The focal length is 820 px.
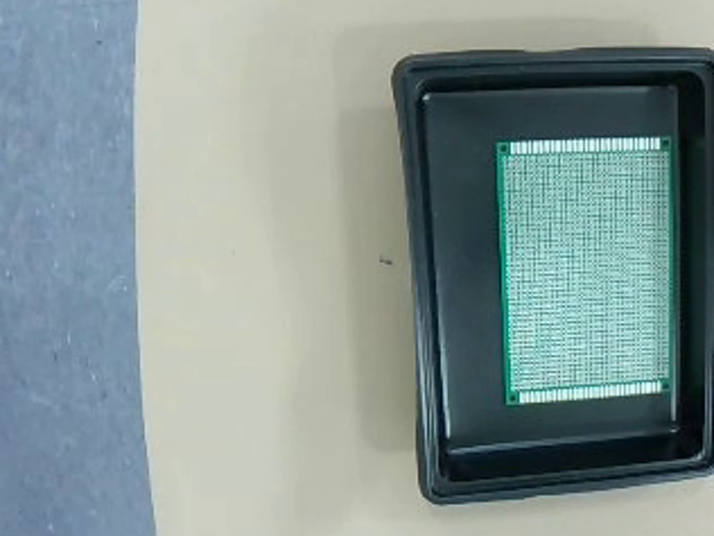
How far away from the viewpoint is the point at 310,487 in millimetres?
376

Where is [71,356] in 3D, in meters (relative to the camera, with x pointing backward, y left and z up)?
(-1.271, 0.468, -0.137)

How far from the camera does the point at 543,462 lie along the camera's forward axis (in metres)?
0.35

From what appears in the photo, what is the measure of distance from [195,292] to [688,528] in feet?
0.88

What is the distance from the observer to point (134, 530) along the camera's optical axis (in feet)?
4.34

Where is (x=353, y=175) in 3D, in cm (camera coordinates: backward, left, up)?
(-35.0, 0.2, 4.0)

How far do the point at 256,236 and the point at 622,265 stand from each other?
0.534 ft

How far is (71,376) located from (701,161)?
1160 mm

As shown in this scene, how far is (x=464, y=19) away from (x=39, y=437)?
119.3 centimetres

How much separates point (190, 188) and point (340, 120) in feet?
0.23

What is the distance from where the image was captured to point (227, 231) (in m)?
0.36

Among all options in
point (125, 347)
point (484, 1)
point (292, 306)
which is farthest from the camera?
point (125, 347)

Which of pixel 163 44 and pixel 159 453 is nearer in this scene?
pixel 163 44

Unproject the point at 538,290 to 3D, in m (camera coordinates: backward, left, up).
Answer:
(-0.354, -0.080, -0.010)

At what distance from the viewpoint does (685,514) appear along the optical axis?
1.224 feet

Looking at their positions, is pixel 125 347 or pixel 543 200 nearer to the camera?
pixel 543 200

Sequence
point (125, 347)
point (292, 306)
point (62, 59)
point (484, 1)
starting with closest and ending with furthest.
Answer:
point (484, 1) → point (292, 306) → point (62, 59) → point (125, 347)

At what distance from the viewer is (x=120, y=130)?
1.20 m

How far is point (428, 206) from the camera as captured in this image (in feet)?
1.07

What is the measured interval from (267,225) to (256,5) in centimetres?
9.6

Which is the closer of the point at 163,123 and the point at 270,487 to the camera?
the point at 163,123

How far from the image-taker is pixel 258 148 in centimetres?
35.0

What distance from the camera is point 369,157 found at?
34.9 cm
